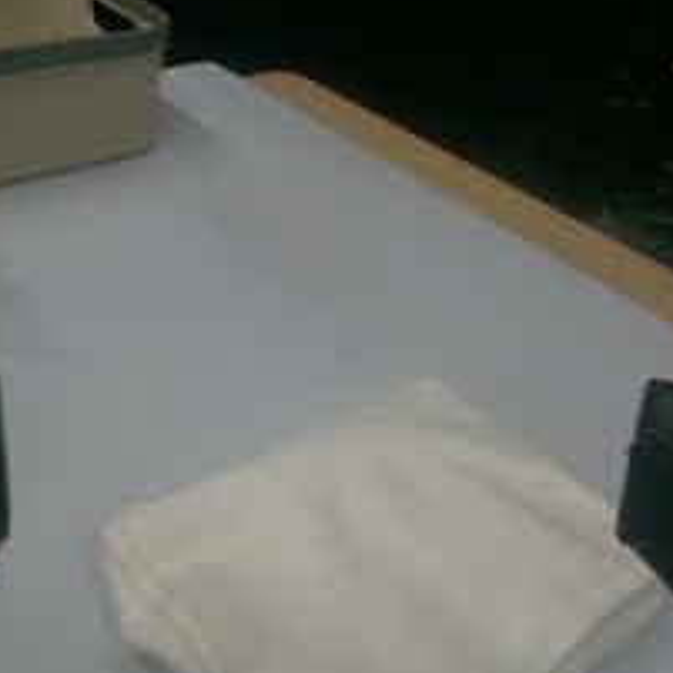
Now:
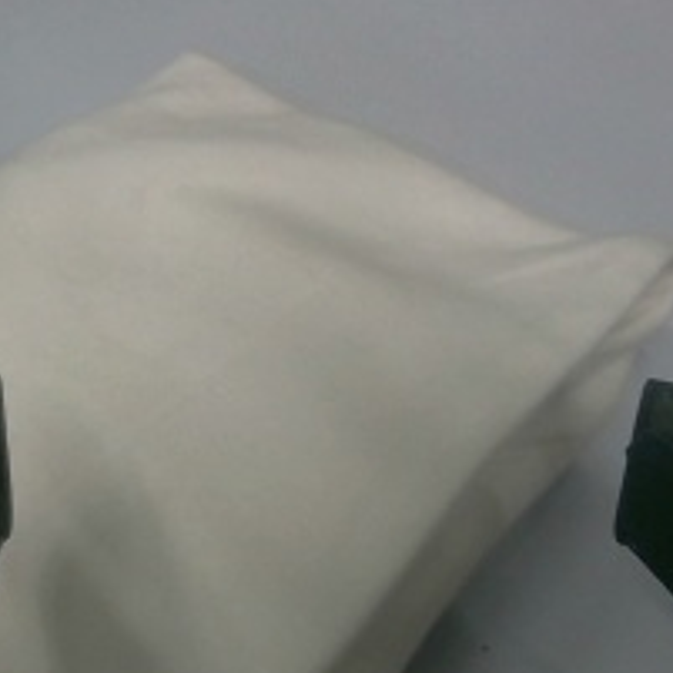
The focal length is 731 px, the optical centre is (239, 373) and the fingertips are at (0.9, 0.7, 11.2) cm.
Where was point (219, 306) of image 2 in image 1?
[470, 522]
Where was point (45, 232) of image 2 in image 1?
[374, 465]
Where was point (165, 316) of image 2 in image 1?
[443, 521]
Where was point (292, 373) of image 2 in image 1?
[512, 561]
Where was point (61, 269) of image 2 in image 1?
[385, 486]
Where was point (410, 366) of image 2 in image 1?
[568, 569]
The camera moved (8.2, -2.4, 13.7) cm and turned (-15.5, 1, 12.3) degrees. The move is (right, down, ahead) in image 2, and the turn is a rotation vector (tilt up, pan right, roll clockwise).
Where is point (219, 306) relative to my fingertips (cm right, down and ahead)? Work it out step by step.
Same point in image 1: (470, 522)
Lens distortion: small
With the camera's turn undone = (470, 522) rotated by (15.5, -1, -12.3) degrees = (459, 273)
Disparity in x = 459 - 219 = 240 px
Pixels from centre = 459 - 239 = 220 px
Depth = (focal length × move right - pixels from centre × move ahead) / disparity = (731 × 8.2 - 220 × 13.7) / 240 = (5994.2 - 3014) / 240 = 2980.2 / 240 = 12.4 cm
Right of the camera = (x - centre x) × depth / focal length = (219 - 239) × 12.4 / 731 = -0.3 cm
Down from the camera = (y - centre y) × depth / focal length = (306 - 373) × 12.4 / 731 = -1.1 cm
Offset = (right, down, depth) - fingertips = (-0.3, -1.1, 12.4) - (0.9, 0.7, 11.2) = (-1.2, -1.8, 1.2) cm
Between the fingers? no
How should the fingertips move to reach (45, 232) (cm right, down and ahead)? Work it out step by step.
Same point in image 1: (374, 465)
Lens distortion: small
With the camera's turn undone = (374, 465) rotated by (15.5, -1, -12.3) degrees = (357, 238)
Disparity in x = 357 - 45 = 312 px
Pixels from centre = 357 - 239 = 118 px
Depth = (focal length × move right - pixels from centre × move ahead) / disparity = (731 × 8.2 - 118 × 13.7) / 312 = (5994.2 - 1616.6) / 312 = 4377.6 / 312 = 14.0 cm
Right of the camera = (x - centre x) × depth / focal length = (45 - 239) × 14.0 / 731 = -3.7 cm
Down from the camera = (y - centre y) × depth / focal length = (232 - 373) × 14.0 / 731 = -2.7 cm
Offset = (right, down, depth) - fingertips = (-3.7, -2.7, 14.0) - (0.9, 0.7, 11.2) = (-4.6, -3.4, 2.8) cm
Between the fingers? no
